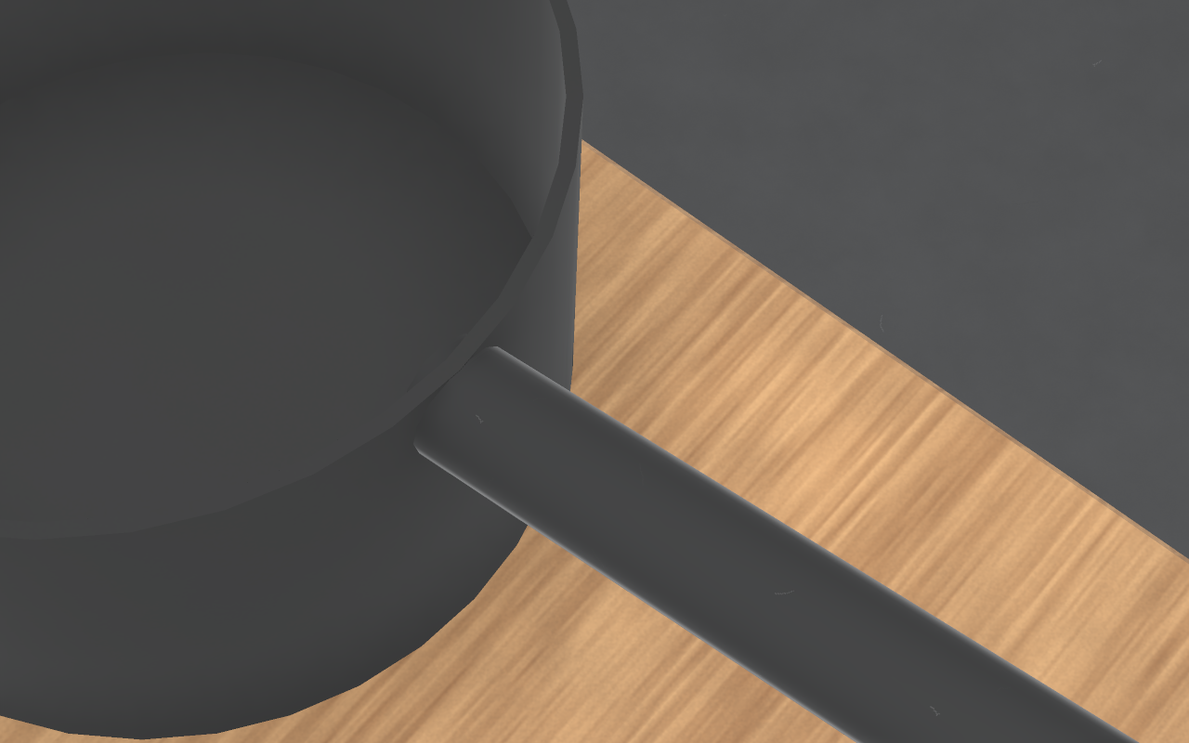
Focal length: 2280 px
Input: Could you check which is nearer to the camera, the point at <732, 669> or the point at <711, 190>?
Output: The point at <732, 669>
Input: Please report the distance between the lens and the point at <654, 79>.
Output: Approximately 139.3 cm
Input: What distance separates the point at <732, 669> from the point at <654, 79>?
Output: Approximately 97.8 cm
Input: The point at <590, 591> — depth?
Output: Approximately 45.3 cm
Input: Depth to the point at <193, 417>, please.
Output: Approximately 46.8 cm
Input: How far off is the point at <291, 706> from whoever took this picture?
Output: Approximately 43.6 cm
